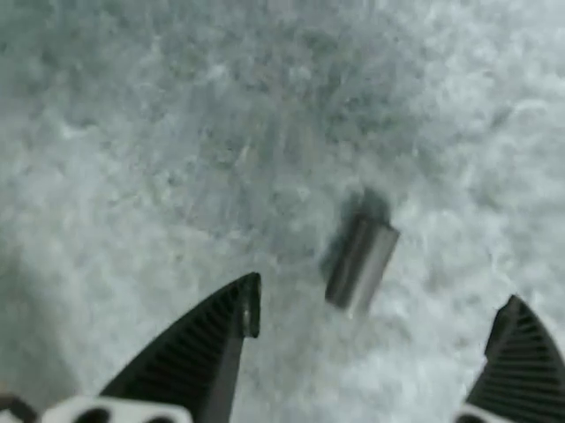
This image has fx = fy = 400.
Give me the range from the camera to the spot at (266, 262).
around 0.159m

So how far is the spot at (266, 262) from the spot at (68, 376)?
around 0.102m

Give me the range from the camera to the spot at (68, 376).
around 0.173m

In three-dimensional space, how far apart are the spot at (10, 263) and the spot at (444, 296)?
around 0.177m

Depth to the spot at (520, 135), please.
around 0.145m

Find the distance between the spot at (177, 45) and the camera.
around 0.147m

The spot at (10, 263) is how far from the camera?
around 0.165m

Tell me the distance from the camera to the spot at (285, 152).
around 0.151m

